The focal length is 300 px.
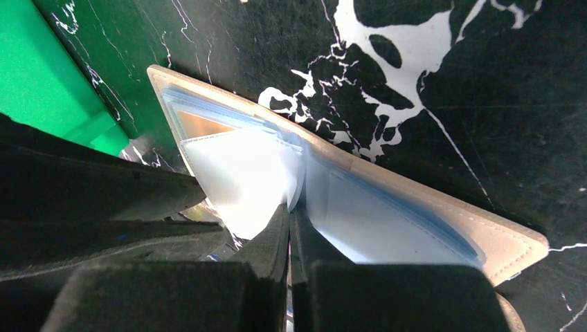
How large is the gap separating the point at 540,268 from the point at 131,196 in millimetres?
154

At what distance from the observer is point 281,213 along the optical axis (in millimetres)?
124

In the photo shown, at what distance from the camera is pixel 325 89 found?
9.0 cm

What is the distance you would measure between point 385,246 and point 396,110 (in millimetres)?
58

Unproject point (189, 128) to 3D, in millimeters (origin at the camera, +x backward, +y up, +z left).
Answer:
(-136, 18, 47)

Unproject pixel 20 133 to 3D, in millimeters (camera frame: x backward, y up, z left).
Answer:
(-105, 13, 97)

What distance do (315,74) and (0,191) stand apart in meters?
0.114

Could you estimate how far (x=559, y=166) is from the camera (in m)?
0.067

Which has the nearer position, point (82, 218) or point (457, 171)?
point (457, 171)

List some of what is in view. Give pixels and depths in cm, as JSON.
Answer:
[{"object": "light blue card", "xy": [374, 221], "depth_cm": 11.0}]

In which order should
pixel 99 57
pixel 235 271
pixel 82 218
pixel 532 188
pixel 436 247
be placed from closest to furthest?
pixel 235 271, pixel 532 188, pixel 436 247, pixel 82 218, pixel 99 57

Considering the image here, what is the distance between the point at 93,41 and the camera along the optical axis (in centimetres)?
15.8

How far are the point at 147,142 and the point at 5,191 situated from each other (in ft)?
0.406

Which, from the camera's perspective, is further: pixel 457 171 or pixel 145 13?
pixel 145 13

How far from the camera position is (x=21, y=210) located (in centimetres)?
10.9

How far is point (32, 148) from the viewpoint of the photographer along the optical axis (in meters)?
0.103

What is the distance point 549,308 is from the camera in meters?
0.100

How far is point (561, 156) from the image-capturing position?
6.5cm
